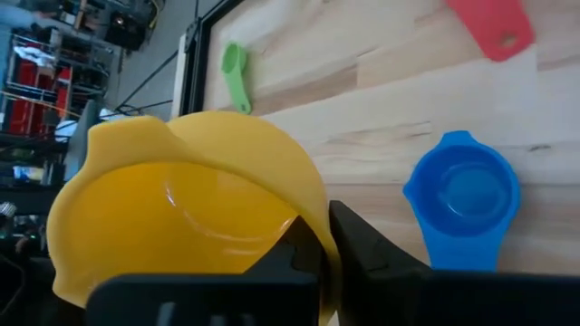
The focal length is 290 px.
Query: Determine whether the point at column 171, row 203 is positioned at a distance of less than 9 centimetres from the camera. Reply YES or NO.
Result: NO
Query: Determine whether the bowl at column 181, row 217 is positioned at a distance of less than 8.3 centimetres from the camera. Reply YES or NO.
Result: NO
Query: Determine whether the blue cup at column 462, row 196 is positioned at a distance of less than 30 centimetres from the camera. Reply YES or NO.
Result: YES
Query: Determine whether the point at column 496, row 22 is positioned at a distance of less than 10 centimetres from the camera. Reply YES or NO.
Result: NO
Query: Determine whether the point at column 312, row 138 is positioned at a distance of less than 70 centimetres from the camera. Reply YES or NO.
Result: YES
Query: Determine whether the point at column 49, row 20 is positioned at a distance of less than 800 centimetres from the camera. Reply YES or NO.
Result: YES
